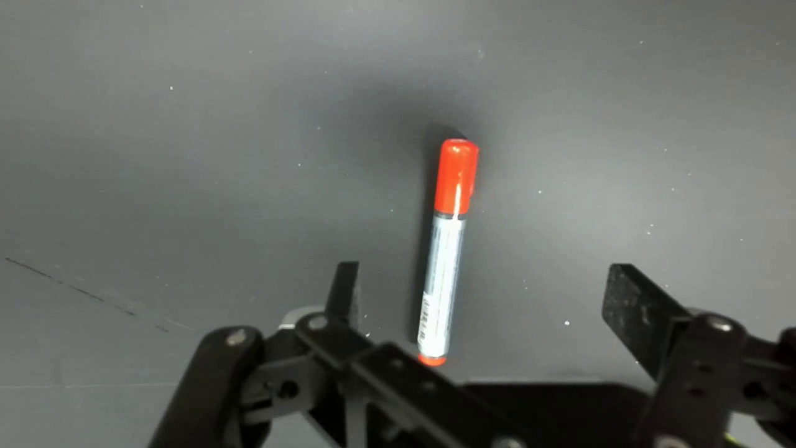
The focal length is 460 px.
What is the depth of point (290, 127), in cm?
23.7
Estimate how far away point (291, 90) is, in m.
0.231
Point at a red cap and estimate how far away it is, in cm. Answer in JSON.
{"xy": [460, 150], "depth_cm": 22.7}
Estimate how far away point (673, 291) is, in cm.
27.4
